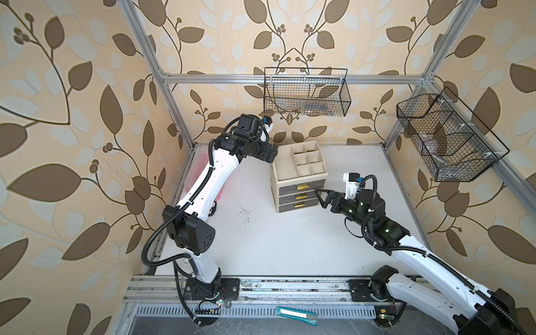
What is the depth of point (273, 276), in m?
0.793
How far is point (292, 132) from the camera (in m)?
1.206
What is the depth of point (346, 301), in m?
0.731
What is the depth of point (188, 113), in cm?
110.8
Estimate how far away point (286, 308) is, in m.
0.705
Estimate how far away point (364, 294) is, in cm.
73.6
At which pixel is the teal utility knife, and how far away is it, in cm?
(306, 316), 69.2 cm
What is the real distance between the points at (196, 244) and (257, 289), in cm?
42.0
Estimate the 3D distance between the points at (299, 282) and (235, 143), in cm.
58.3
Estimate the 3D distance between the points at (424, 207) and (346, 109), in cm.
59.7
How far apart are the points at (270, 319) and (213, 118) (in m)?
0.949
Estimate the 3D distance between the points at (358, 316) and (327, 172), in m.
0.504
